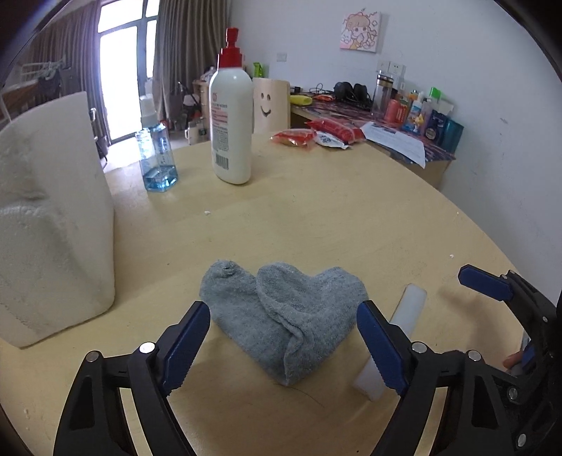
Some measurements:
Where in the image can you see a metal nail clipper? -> I can't answer that: there isn't a metal nail clipper in the photo.
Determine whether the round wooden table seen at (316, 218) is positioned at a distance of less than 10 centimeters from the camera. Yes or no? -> no
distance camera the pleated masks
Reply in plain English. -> I can't see the pleated masks here.
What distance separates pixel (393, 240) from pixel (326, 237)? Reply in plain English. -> About 8.2 centimeters apart.
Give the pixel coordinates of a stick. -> (407, 312)
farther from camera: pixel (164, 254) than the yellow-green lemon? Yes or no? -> The camera can't see the yellow-green lemon from here.
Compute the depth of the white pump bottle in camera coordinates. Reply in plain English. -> The depth is 20.4 centimeters.
